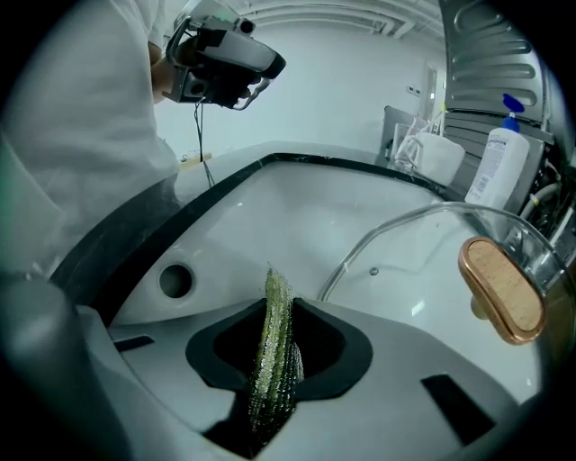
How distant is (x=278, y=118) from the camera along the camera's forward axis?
4.741 feet

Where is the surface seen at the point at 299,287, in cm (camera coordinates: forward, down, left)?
(16.2, 7.3, -1.6)

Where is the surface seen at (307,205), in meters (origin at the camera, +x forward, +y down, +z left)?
(0.220, -0.039, -0.034)

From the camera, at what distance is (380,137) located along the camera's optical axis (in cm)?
139.1

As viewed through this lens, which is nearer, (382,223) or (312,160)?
(382,223)

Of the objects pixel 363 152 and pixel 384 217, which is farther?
pixel 363 152

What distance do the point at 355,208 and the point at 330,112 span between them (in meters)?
1.964

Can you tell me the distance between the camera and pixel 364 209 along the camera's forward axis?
0.683 feet

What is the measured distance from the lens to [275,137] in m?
1.603

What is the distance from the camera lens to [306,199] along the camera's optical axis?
221 mm

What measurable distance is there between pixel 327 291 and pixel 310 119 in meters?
2.024

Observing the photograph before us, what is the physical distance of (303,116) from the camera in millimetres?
1456

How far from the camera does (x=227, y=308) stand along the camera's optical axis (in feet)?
0.269

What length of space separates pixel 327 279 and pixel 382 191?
0.176m

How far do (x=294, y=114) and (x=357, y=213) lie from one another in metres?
1.890

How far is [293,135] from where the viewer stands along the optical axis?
5.288 feet

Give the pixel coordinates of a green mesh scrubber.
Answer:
(273,356)

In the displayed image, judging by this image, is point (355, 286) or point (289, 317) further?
point (355, 286)
